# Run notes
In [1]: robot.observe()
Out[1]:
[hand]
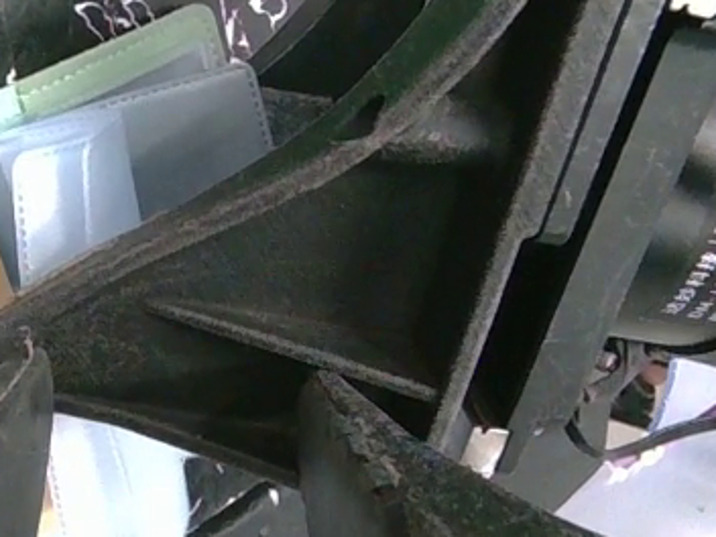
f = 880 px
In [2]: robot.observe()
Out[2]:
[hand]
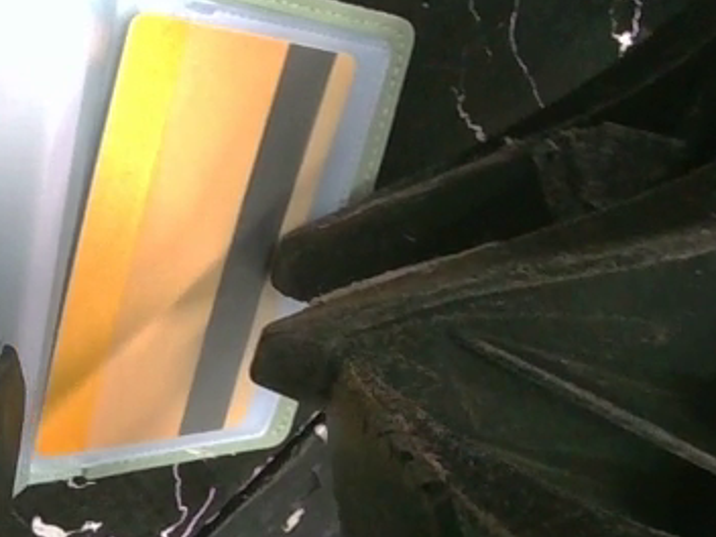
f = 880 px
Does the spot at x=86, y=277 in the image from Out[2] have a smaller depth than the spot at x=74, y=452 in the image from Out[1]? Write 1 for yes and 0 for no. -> 1
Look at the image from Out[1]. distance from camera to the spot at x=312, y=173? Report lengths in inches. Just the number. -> 5.3
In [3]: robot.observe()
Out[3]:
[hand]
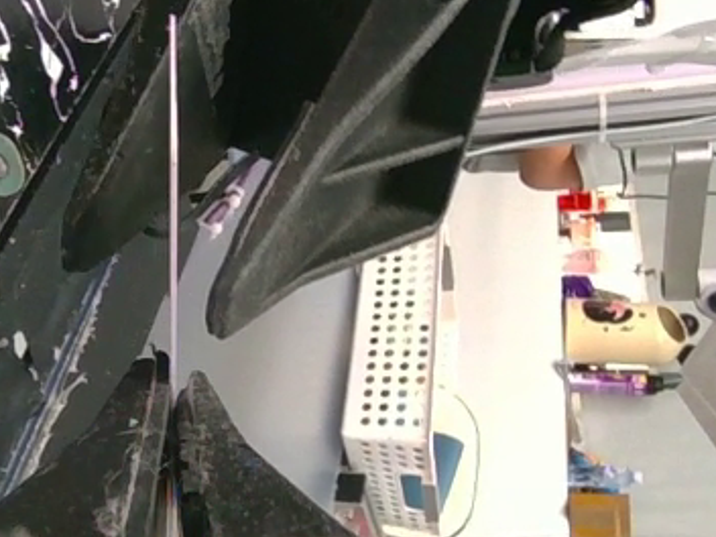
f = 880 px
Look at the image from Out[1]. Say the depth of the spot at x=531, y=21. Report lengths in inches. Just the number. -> 5.1
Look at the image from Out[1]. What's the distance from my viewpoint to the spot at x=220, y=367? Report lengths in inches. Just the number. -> 5.7
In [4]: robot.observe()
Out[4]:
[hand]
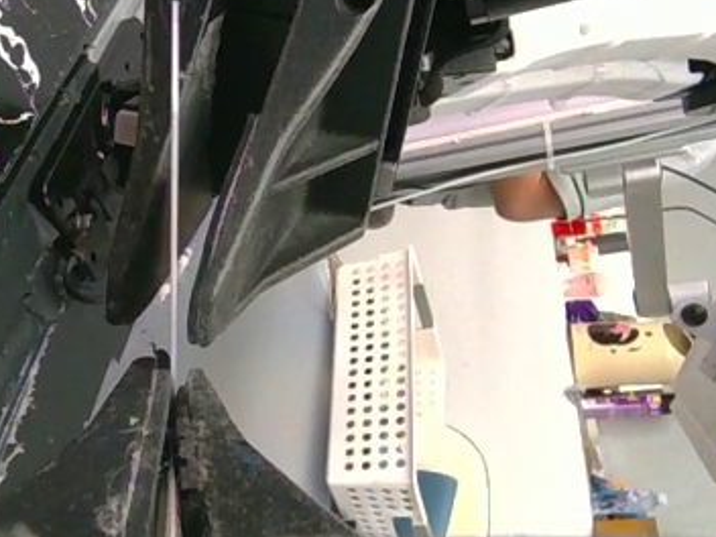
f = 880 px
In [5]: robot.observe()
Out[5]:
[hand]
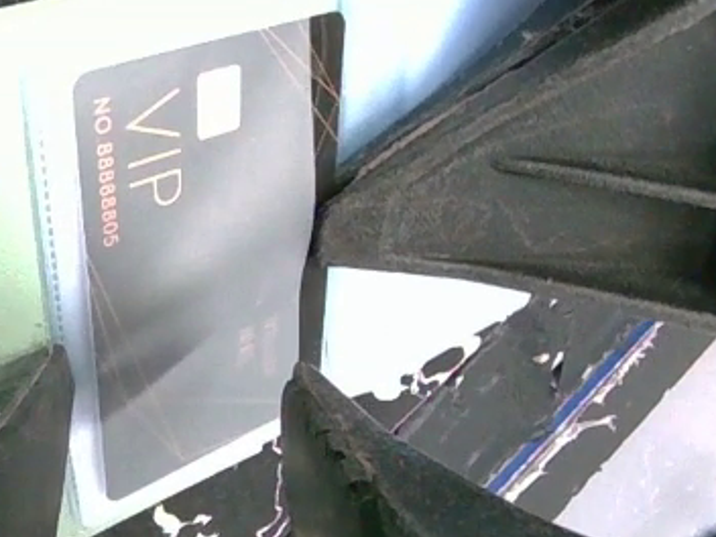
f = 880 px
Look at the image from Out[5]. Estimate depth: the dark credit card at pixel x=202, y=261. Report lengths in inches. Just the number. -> 6.2
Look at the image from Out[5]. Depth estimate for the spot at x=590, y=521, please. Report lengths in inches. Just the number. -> 15.3
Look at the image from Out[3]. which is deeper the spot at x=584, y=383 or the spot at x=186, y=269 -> spot at x=584, y=383
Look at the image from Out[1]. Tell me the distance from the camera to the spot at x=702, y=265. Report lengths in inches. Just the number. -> 6.3
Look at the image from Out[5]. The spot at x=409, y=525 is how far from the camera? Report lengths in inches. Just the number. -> 3.1
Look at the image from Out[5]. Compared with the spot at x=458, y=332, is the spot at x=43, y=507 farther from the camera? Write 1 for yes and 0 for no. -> 0
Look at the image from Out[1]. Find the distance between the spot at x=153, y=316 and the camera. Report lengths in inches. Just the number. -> 5.5
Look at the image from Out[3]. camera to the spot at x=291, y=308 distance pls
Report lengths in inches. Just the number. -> 29.5
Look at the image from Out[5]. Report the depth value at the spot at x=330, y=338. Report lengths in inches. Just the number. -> 7.7
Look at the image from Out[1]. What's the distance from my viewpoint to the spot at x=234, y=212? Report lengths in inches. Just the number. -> 5.3
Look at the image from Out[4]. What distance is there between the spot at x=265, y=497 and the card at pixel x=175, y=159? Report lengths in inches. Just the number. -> 4.1
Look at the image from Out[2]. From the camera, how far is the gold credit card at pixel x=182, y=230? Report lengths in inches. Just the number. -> 6.4
